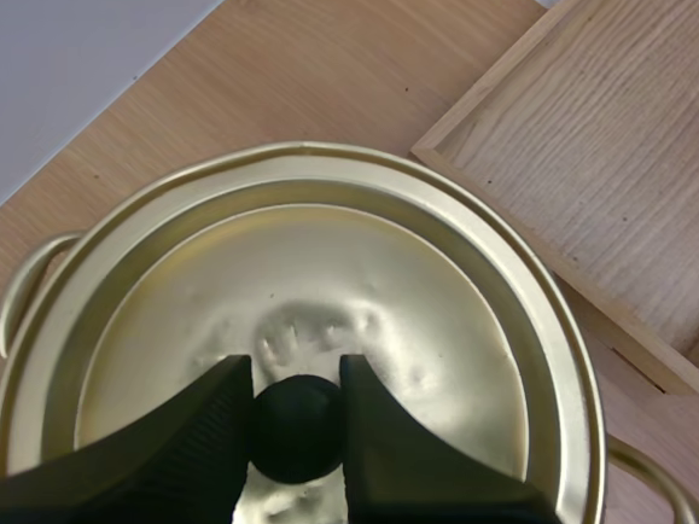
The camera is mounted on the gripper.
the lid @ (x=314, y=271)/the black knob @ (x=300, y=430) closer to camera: the black knob
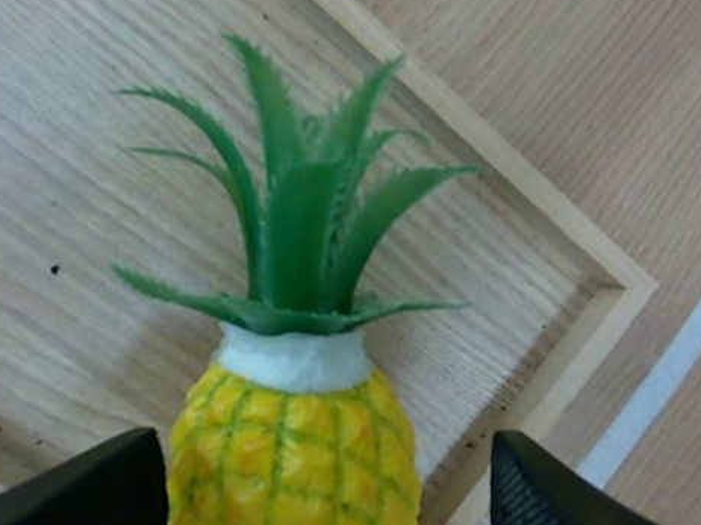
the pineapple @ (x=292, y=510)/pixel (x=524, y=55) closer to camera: the pineapple @ (x=292, y=510)
